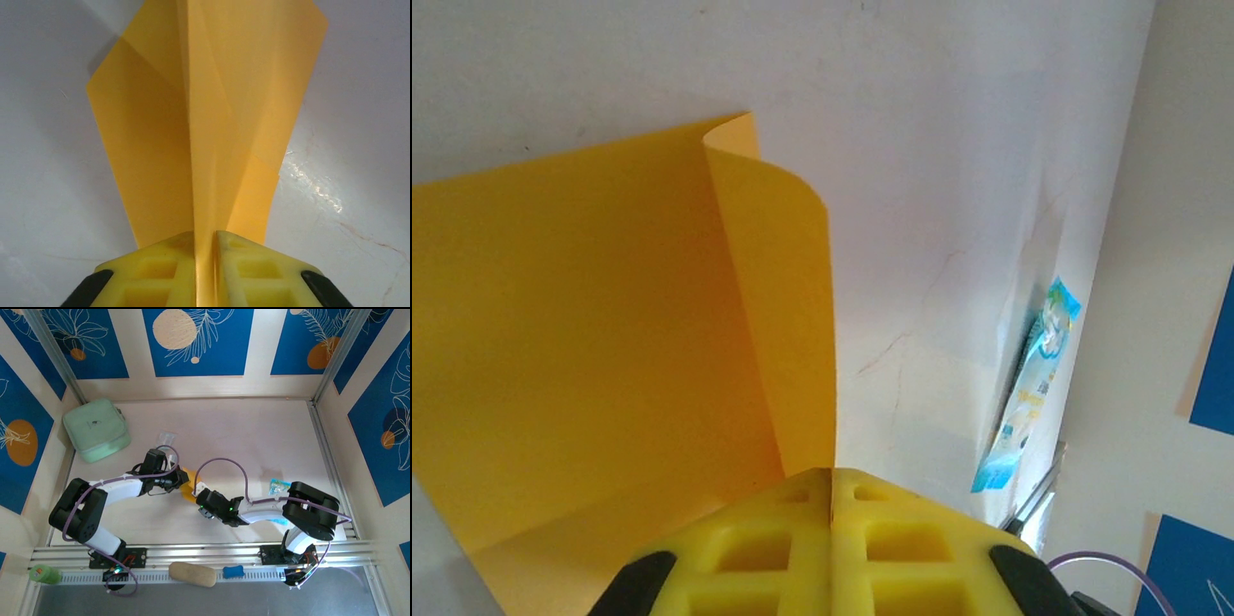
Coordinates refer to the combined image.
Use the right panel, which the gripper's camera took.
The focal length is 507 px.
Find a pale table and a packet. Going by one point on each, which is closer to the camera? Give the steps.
Pale table: at (951, 179), depth ≈ 23.5 cm
Packet: at (1029, 392), depth ≈ 38.8 cm
Compare the depths: 23.5 < 38.8
Closer to the camera: pale table
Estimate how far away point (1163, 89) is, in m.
0.574
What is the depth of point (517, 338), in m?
0.098
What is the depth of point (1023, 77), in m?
0.278
